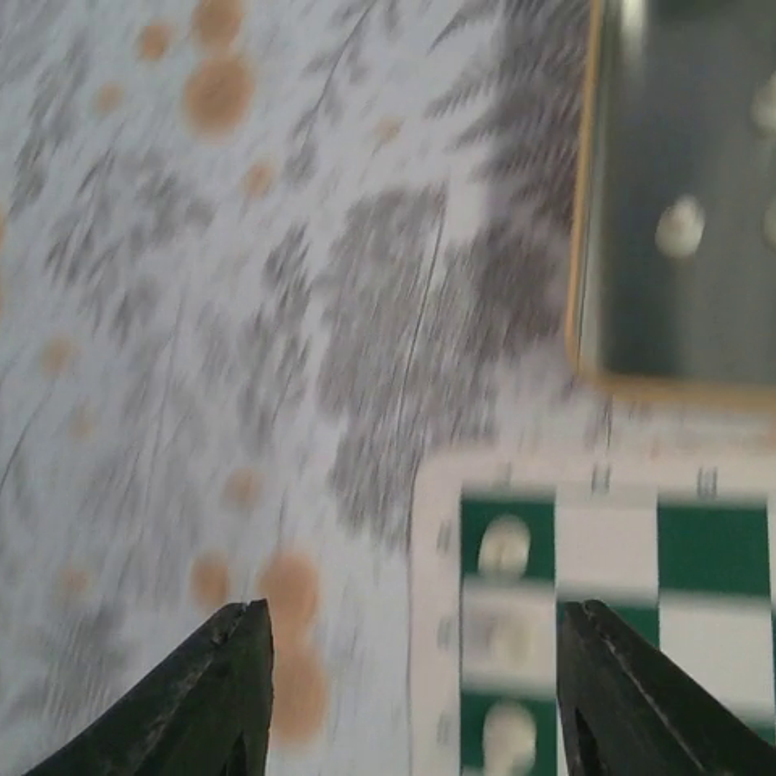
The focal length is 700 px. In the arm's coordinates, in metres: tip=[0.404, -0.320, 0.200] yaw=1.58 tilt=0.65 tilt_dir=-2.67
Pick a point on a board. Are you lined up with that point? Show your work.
Board: pixel (713, 552)
Spot straight below the gripper: (569, 536)
Offset right in the picture ≈ 0.051 m
Offset up in the picture ≈ -0.005 m
Picture right, in the arm's axes = (cos(yaw), sin(yaw)) = (cos(1.58), sin(1.58)) = (-0.009, 1.000)
Picture up, in the arm's axes = (-sin(yaw), cos(yaw)) = (-1.000, -0.009)
Move = offset right × picture right + offset up × picture up = 0.051 × (-0.009, 1.000) + (-0.005) × (-1.000, -0.009) = (0.005, 0.051) m
Goal = tip + move = (0.404, -0.320) + (0.005, 0.051) = (0.409, -0.269) m
Distance to move = √(0.005² + 0.051²) = 0.051 m
Lined up (within 0.02 m)? 0.051 ≥ 0.02, so no
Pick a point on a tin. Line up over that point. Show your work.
Tin: pixel (586, 243)
Spot straight below the gripper: (569, 536)
Offset right in the picture ≈ 0.012 m
Offset up in the picture ≈ 0.113 m
Picture right, in the arm's axes = (cos(yaw), sin(yaw)) = (cos(1.58), sin(1.58)) = (-0.009, 1.000)
Picture up, in the arm's axes = (-sin(yaw), cos(yaw)) = (-1.000, -0.009)
Move = offset right × picture right + offset up × picture up = 0.012 × (-0.009, 1.000) + 0.113 × (-1.000, -0.009) = (-0.113, 0.011) m
Goal = tip + move = (0.404, -0.320) + (-0.113, 0.011) = (0.291, -0.309) m
Distance to move = √((-0.113)² + 0.011²) = 0.114 m
Lined up before the move (within 0.02 m)? 0.114 ≥ 0.02, so no
